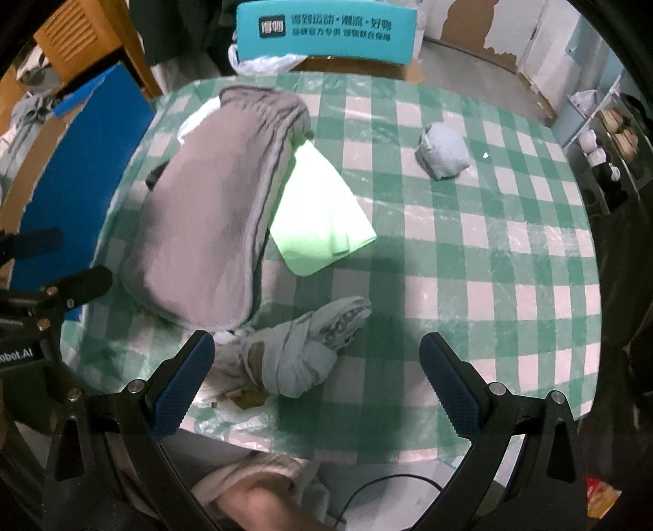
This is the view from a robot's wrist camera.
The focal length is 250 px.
Question: Quick one: depth of the point at (305, 200) in inches? Roughly is fine.
Answer: 9 inches

Question: Could you figure out which of the point at (257, 228) and the point at (306, 319) is farther away?
Answer: the point at (257, 228)

Question: Identify the one closer to the camera: the point at (496, 100) or the point at (416, 298).
Answer: the point at (416, 298)

